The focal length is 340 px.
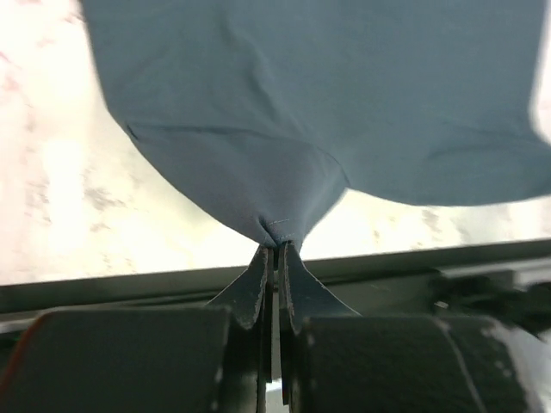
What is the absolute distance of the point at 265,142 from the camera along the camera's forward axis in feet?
1.201

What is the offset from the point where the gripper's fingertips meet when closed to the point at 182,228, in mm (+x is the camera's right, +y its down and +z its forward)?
(-101, 3, 204)

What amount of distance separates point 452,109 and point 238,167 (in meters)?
0.331

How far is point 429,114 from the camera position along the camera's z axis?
0.462 meters

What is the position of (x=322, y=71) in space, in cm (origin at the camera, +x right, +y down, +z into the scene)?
(4.9, -15.8, 39.0)

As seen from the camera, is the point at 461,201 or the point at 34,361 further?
the point at 461,201

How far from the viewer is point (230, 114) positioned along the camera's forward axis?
350 mm

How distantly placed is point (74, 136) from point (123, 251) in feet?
0.384

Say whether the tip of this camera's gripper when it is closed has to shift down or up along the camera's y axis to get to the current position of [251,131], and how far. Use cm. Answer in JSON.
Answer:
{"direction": "up", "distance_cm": 10.1}

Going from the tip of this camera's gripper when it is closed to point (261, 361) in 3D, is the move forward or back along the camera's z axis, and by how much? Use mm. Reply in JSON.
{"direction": "back", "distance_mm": 92}

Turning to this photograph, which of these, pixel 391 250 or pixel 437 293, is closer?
pixel 391 250

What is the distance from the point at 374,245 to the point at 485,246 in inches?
9.10

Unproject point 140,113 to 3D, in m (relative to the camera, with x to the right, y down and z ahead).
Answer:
(-0.134, -0.091, 0.322)

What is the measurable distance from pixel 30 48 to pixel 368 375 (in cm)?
36.8

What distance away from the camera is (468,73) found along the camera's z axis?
48.3 cm

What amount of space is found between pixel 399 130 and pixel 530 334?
1.065ft

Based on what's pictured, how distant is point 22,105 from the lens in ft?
0.939

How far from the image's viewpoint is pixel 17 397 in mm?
30

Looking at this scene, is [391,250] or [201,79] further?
[391,250]

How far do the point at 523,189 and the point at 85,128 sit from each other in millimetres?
623

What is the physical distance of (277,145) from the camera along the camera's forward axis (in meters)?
0.370

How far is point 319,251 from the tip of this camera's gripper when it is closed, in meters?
0.282

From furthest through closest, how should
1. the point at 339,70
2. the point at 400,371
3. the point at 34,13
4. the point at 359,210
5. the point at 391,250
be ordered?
the point at 391,250
the point at 359,210
the point at 339,70
the point at 34,13
the point at 400,371

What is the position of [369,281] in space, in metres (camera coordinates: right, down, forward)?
(0.122, 0.101, 0.460)

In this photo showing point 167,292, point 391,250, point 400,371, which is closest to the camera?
point 400,371

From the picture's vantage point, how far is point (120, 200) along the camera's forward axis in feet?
1.070

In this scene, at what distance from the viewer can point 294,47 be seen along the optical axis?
14.67 inches
